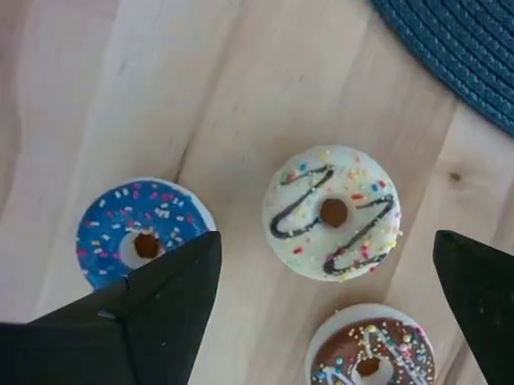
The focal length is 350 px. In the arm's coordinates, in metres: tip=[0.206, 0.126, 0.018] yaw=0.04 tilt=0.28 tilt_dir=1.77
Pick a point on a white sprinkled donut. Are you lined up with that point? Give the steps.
White sprinkled donut: pixel (332, 206)
Spot straight below the gripper: (336, 244)
Gap right in the picture ≈ -0.002 m
Gap up in the picture ≈ 0.012 m
Picture right, in the arm's axes = (cos(yaw), sin(yaw)) = (cos(0.04), sin(0.04)) = (0.999, 0.040)
Picture up, in the arm's axes = (-sin(yaw), cos(yaw)) = (-0.040, 0.999)
Move = gap right · picture right + gap up · picture up = -0.002 · (0.999, 0.040) + 0.012 · (-0.040, 0.999) = (-0.002, 0.012) m
Goal = tip + move = (0.206, 0.126) + (-0.002, 0.012) = (0.204, 0.138) m
Length of the move = √((-0.002)² + 0.012²) = 0.012 m
Lined up (within 0.02 m)? 0.012 < 0.02, so yes
